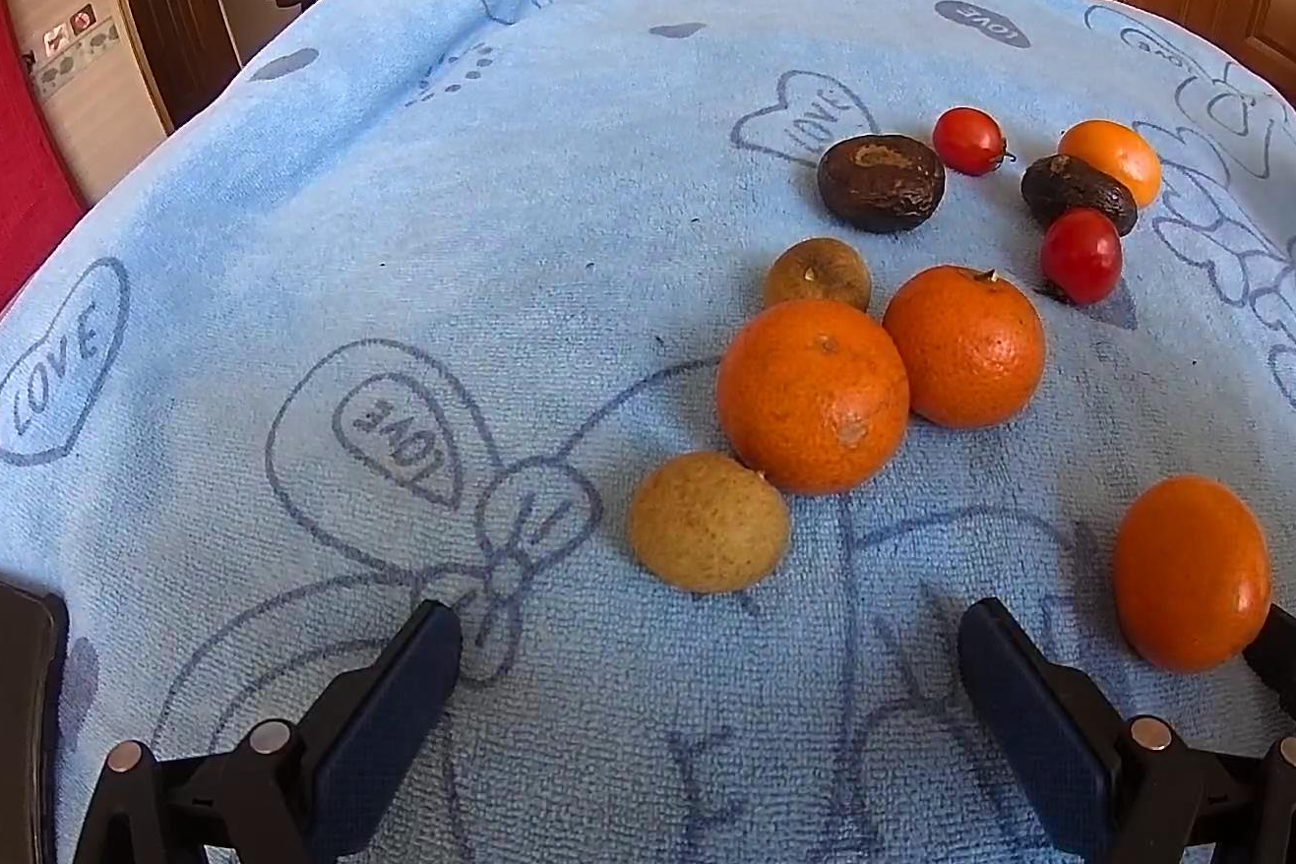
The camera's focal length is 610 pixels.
Q1. If a marble started at the blue towel at pixel x=380, y=341 and rolled straight toward the left edge of the photo, would it cross the photo's centre line?
A1. no

Q2. Hit the blue towel at pixel x=380, y=341 sideways toward the farthest side edge of the frame. Which way is that, right or left?
A2. right

Q3. With y measured upward from the image's bottom edge, which of the orange at pixel x=812, y=386 or the tan round fruit at pixel x=709, y=524 comes first when sorting by y ascending?
A3. the tan round fruit

